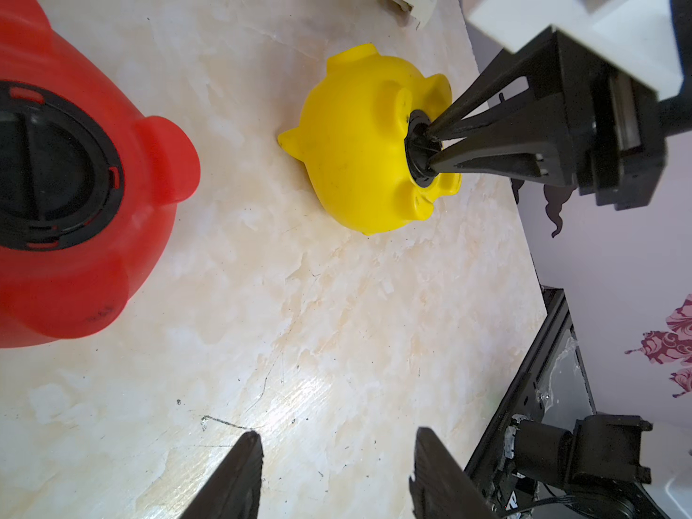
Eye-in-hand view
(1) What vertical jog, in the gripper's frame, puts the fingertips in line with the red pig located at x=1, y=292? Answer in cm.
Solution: Up 4.5 centimeters.
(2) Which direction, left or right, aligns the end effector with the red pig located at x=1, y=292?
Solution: Left.
